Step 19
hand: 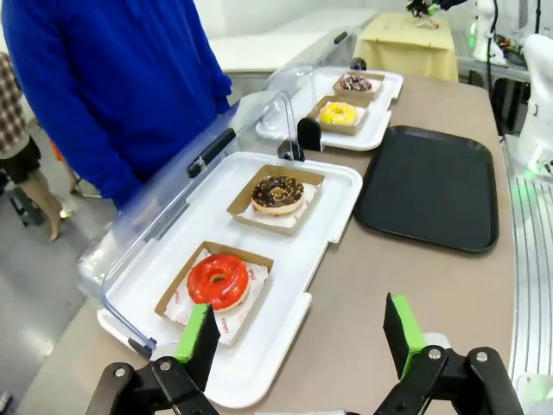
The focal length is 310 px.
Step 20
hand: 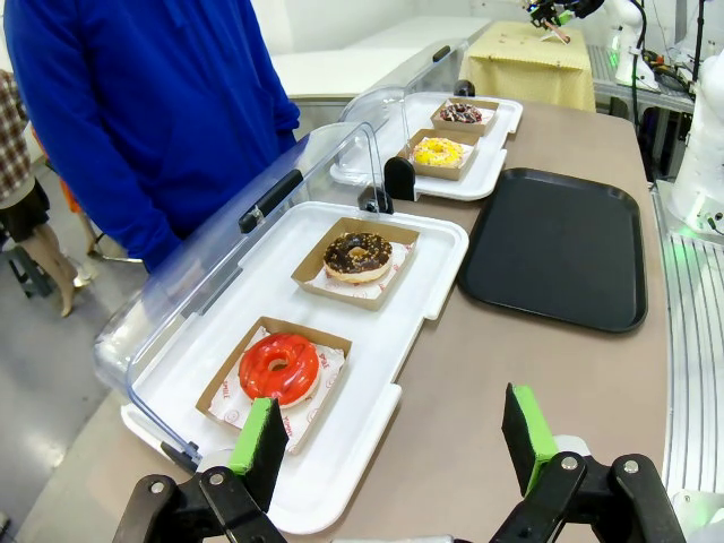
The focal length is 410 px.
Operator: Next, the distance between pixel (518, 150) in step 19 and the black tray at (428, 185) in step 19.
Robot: 502 mm
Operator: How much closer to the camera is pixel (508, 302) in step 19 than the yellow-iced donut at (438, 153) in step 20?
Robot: 375 mm
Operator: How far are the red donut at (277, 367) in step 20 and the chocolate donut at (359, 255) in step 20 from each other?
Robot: 200 mm
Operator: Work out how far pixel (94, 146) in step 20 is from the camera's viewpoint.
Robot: 471 mm
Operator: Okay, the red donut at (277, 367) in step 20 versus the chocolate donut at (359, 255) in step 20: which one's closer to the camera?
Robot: the red donut
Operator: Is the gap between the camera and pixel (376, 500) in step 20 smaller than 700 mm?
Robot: yes
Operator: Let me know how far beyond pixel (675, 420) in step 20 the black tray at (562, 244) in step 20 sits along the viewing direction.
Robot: 142 mm
